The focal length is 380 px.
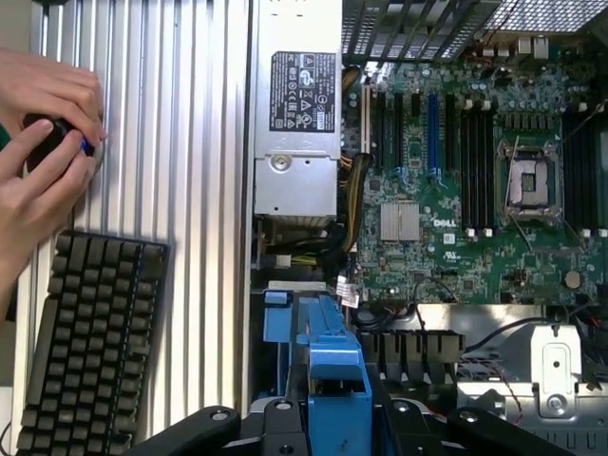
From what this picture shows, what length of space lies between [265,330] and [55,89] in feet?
1.125

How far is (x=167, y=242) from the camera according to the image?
0.445m

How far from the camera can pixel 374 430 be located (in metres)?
0.118

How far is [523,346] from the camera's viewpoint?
35.4 centimetres

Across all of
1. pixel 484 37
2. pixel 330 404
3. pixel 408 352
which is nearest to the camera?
pixel 330 404

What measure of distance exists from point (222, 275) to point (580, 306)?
399mm

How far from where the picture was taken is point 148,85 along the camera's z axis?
0.454 m

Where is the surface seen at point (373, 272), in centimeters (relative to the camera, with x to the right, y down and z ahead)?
(8.0, 4.5, 42.4)

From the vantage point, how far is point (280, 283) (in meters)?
0.288

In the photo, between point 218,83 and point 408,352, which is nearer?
point 408,352

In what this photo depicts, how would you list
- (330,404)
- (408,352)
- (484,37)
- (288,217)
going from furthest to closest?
(484,37) → (408,352) → (288,217) → (330,404)

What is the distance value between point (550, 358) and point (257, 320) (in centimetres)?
27.3

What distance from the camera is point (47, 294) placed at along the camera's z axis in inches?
16.96

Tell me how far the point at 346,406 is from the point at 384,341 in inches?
9.61

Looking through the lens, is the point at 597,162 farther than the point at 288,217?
Yes

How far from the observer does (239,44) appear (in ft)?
1.514

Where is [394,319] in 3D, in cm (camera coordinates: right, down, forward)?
(10.5, 10.1, 43.1)

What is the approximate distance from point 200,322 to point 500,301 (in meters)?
0.348

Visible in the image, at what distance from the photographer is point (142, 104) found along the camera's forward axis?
1.486 feet

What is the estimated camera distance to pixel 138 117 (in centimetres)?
45.2

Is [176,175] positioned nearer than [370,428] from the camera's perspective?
No

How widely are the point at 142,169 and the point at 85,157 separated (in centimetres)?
6.2

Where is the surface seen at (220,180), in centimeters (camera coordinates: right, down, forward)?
(-10.0, -6.3, 45.2)
